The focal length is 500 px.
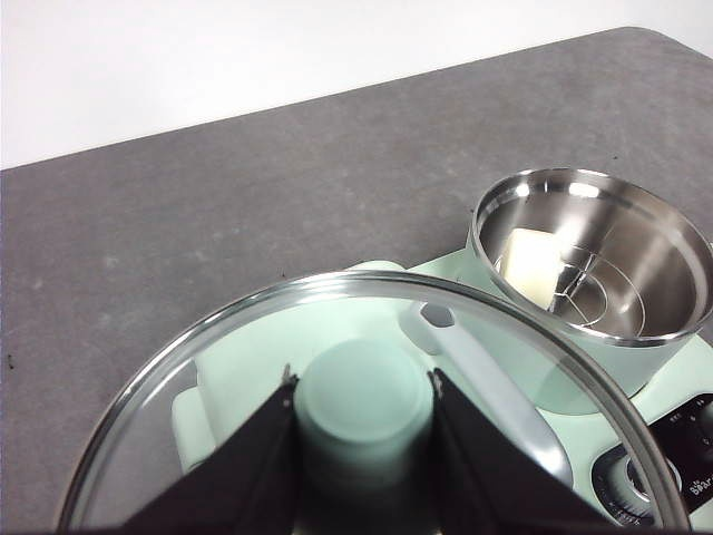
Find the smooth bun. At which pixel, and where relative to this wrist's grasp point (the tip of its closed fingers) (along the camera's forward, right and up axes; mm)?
(533, 268), offset (215, 115, 27)

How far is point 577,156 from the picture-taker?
63.7cm

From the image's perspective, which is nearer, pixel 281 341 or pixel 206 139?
pixel 281 341

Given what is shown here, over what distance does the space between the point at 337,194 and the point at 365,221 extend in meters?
0.055

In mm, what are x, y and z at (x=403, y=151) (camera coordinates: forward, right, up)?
(633, 49, 147)

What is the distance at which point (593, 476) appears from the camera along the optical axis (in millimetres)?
318

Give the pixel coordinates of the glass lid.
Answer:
(369, 390)

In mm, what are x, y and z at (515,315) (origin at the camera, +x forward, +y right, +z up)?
(179, 53, -17)

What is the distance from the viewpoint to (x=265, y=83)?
0.664m

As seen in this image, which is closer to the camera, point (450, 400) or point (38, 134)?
point (450, 400)

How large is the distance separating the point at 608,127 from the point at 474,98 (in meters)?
0.184

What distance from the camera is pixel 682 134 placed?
67.7 cm

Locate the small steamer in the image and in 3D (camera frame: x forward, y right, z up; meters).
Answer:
[591,268], at (0.403, 0.179, 0.000)

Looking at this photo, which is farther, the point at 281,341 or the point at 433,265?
the point at 433,265

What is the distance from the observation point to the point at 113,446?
5.72 inches

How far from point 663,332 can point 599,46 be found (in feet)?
2.236

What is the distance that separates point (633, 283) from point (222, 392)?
1.085 ft

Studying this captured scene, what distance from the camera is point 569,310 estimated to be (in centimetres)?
39.5

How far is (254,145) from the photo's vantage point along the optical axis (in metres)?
0.630

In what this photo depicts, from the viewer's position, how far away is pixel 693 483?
31.6 centimetres
